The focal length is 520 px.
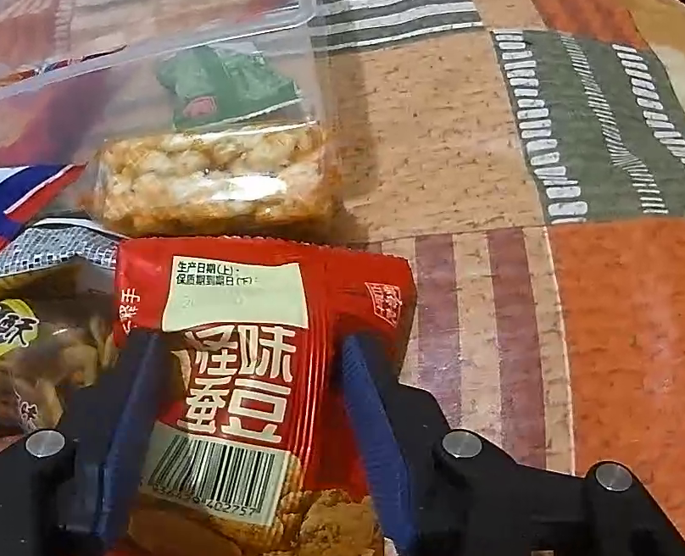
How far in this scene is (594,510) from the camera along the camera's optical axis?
0.223ft

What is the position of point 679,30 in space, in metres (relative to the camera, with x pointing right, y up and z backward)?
(0.221, 0.142, -0.252)

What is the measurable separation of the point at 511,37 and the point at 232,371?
214 mm

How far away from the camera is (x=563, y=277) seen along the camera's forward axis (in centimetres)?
15.9

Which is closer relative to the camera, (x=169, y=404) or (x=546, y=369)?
(x=169, y=404)

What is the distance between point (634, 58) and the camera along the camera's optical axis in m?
0.228

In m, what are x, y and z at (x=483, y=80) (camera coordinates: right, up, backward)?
(0.066, 0.086, -0.219)

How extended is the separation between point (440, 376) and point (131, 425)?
93mm

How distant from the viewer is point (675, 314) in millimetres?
147

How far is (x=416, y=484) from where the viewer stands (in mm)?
75

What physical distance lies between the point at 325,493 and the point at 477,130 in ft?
0.517

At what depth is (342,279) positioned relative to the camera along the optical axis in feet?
0.402

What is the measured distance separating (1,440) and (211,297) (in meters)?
0.110

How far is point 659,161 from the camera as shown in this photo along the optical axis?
0.187 metres

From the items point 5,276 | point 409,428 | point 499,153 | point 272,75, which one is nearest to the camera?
point 409,428

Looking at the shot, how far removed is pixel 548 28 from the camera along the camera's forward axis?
0.235 metres

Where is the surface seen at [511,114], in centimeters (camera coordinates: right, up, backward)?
(7.3, 6.6, -20.6)

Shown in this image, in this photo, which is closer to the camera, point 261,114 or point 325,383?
point 325,383

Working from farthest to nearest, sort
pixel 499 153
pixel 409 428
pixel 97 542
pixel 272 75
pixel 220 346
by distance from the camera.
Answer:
pixel 499 153 → pixel 272 75 → pixel 220 346 → pixel 409 428 → pixel 97 542

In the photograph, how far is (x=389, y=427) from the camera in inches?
3.34

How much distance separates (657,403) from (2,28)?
0.422 meters

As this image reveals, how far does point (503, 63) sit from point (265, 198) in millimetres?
144

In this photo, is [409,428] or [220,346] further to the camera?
[220,346]
